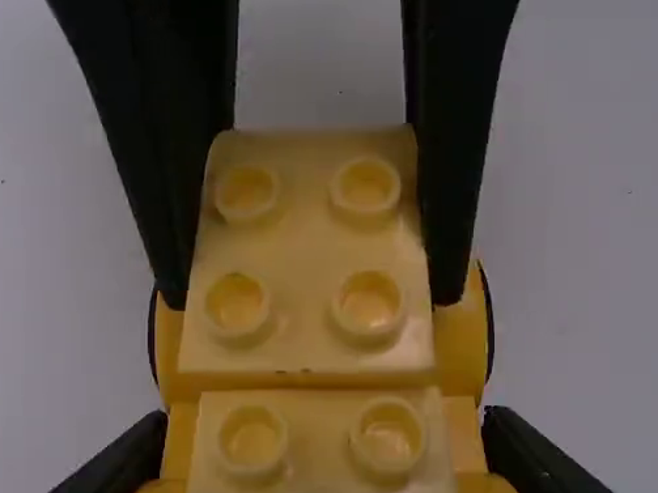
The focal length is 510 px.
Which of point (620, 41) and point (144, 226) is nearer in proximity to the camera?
point (144, 226)

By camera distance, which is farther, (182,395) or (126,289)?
(126,289)

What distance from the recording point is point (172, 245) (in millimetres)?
72

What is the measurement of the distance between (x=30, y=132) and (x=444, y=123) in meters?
0.145

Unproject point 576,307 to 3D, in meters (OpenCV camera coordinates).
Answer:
(0.058, 0.014, 0.119)

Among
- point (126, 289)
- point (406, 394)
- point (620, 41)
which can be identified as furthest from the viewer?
point (620, 41)

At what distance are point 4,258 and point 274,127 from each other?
82 mm

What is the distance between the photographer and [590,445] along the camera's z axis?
0.328 feet

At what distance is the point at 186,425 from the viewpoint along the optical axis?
7.2cm

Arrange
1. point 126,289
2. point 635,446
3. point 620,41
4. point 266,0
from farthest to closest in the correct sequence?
point 266,0 → point 620,41 → point 126,289 → point 635,446

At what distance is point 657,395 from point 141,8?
11.8cm

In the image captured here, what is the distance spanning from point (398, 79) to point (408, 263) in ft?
0.381

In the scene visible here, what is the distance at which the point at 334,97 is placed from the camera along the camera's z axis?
6.55 inches

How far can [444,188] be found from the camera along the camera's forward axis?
0.220 ft

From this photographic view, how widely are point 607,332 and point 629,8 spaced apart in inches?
5.83

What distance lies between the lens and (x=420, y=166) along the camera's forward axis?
0.228 feet

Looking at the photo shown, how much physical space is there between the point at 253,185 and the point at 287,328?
24mm

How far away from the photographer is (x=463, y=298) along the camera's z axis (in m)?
0.085

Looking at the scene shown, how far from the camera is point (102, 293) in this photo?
123 mm

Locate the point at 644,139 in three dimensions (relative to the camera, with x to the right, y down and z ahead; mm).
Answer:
(95, -32, 153)

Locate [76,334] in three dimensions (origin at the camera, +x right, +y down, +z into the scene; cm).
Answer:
(-5.8, 2.0, 11.6)

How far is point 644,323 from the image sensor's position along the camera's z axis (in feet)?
0.381

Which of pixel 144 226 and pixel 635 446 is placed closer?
pixel 144 226
